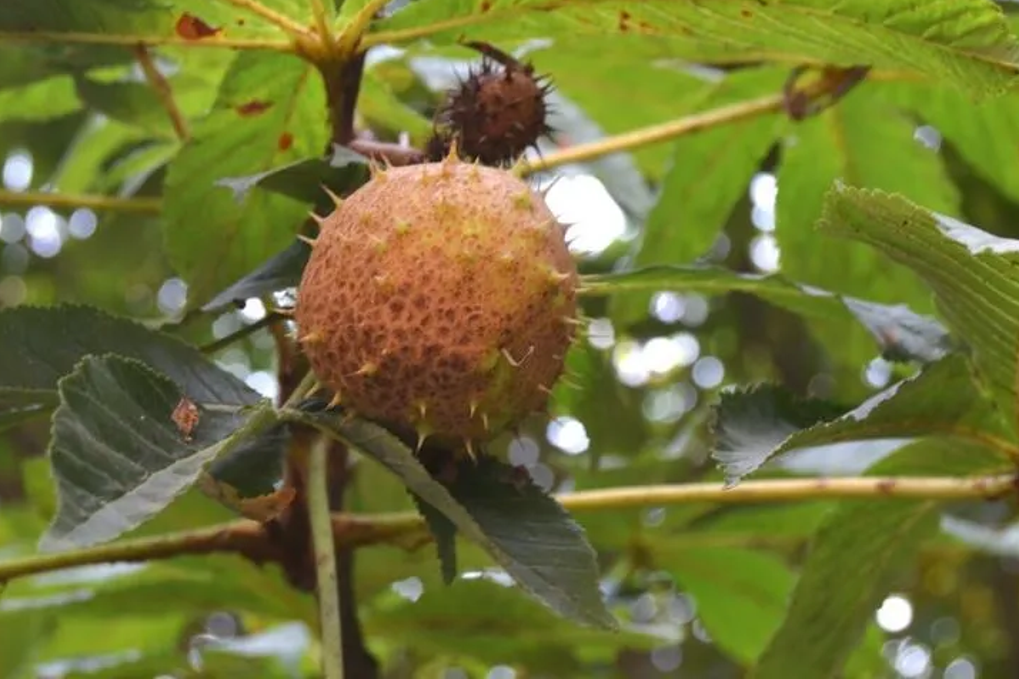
### The spiky seed capsule at (441, 301) vs the thin twig at (414, 528): is the first one nearer the camera?
Yes.

### Is the surface at (979, 134) more in the foreground than the dark shaded leaf at (43, 357)?
No.

### How far does the camera sit from the surface at (57, 20) in meters?
0.45 m.

### How far from the camera would you say the surface at (485, 313) is in meters?
0.42 m.

### How far away does the surface at (404, 395) sit from the point where this was shot in meters?
0.42 m.

